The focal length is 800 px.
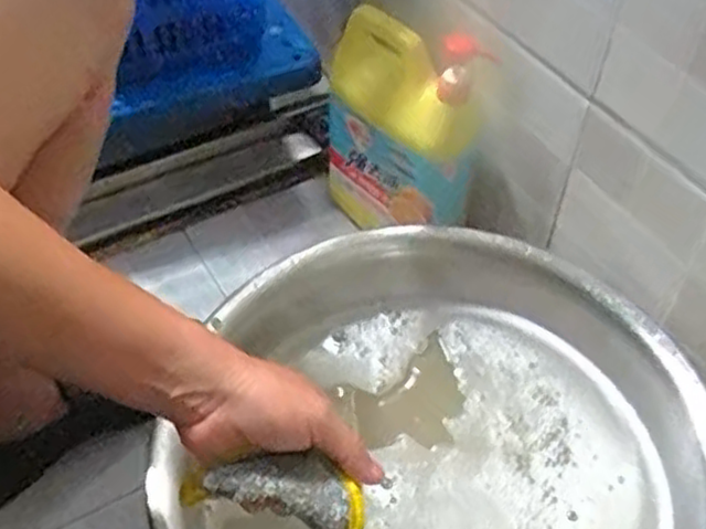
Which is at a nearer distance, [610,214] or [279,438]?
[279,438]

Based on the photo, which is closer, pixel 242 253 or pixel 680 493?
pixel 680 493

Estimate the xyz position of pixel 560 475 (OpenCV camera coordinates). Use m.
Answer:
(0.179, 0.181, 0.685)

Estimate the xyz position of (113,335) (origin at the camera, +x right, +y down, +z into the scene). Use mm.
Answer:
(-144, 42, 483)

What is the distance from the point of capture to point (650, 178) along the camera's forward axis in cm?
67.0

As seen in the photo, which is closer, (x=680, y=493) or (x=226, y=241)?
(x=680, y=493)

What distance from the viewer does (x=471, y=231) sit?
77.5cm

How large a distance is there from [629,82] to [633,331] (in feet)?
0.723

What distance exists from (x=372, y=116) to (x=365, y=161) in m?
0.065

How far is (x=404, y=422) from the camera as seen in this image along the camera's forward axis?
724 millimetres

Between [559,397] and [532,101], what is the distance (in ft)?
0.930

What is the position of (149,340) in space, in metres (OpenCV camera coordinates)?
(-0.124, 0.046, 0.492)

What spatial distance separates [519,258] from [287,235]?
32.7cm

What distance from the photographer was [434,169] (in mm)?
814

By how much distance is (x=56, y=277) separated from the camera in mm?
474

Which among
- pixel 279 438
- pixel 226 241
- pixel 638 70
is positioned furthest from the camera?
pixel 226 241

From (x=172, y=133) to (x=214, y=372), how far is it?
52.4cm

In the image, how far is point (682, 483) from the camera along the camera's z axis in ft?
2.158

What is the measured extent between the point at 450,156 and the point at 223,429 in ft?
1.341

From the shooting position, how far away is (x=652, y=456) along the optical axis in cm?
69.2

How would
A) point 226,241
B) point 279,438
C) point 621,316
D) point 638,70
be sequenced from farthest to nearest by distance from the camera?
point 226,241 > point 621,316 > point 638,70 > point 279,438

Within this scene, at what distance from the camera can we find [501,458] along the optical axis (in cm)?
69.4

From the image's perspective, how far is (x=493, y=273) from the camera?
2.586ft
